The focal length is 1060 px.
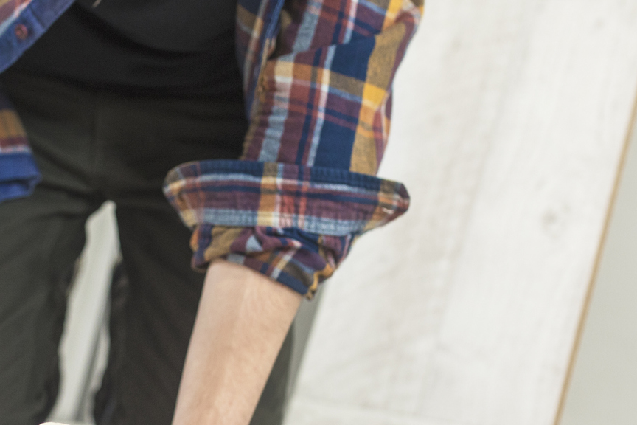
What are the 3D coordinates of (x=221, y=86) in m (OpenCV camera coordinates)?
(-0.15, -0.19, 1.66)

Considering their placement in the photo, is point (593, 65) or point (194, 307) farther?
point (593, 65)

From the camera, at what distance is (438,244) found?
88.8 inches

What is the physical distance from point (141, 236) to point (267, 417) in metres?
0.36

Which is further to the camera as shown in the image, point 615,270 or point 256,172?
point 615,270

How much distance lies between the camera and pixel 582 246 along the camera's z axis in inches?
86.1

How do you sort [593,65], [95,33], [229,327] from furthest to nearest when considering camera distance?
[593,65]
[95,33]
[229,327]

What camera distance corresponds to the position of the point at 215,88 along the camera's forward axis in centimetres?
166

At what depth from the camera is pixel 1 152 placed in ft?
5.11

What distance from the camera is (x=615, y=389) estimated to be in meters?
2.50

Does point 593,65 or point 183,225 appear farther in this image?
point 593,65

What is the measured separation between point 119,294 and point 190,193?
515 millimetres

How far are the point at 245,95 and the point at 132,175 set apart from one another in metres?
0.23

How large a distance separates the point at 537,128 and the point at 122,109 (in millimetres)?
959

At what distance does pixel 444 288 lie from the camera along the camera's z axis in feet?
7.32

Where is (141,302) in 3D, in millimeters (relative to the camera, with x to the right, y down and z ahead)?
(-287, 146, 1704)

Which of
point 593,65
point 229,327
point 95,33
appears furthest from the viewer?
point 593,65

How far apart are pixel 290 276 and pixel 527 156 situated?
3.52 ft

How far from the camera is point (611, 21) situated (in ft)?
7.47

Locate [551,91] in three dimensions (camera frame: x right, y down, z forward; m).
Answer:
(0.46, -0.24, 2.27)

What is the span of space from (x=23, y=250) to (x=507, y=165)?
3.49ft

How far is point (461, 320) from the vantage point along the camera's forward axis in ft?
7.24

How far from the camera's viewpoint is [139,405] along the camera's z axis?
1.63 m
